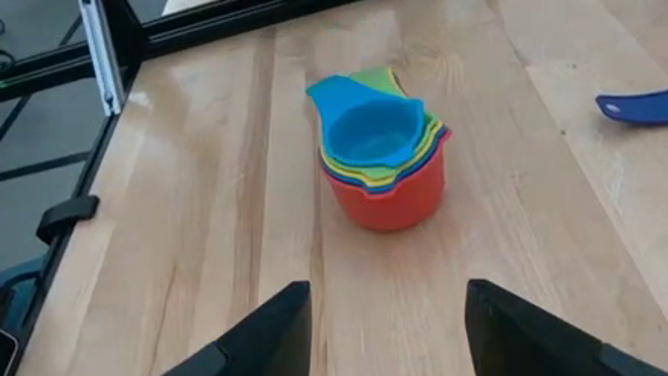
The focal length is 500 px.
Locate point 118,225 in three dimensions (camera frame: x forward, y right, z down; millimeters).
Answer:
(430, -188, 33)

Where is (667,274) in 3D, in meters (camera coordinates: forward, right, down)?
(0.270, 0.186, 0.048)

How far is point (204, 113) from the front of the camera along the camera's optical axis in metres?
0.520

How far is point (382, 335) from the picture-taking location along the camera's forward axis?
0.291 m

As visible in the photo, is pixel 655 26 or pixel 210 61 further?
pixel 210 61

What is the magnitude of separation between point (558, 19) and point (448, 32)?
102 millimetres

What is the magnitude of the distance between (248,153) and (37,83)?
0.401 metres

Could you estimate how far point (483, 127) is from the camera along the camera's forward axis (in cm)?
39.2

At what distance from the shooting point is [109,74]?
1.872 feet

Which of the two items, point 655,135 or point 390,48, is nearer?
point 655,135

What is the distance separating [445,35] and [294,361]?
0.469 m

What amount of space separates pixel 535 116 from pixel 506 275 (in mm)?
149

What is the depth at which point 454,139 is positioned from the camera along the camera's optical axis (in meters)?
0.391

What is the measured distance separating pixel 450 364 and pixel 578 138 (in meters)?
0.197

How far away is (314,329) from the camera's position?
1.006ft

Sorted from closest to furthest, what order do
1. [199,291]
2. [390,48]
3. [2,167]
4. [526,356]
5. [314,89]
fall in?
[526,356] < [199,291] < [314,89] < [390,48] < [2,167]

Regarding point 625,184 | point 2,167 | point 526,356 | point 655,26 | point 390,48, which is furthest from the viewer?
point 2,167

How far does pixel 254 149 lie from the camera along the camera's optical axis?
17.89 inches

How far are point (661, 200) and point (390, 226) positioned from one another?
0.169 metres

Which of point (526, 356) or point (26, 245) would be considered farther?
point (26, 245)

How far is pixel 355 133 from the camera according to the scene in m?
0.344

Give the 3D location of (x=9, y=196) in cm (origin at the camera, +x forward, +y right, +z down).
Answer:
(201.6, -132.8, 3.5)

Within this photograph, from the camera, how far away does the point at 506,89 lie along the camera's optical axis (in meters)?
0.417
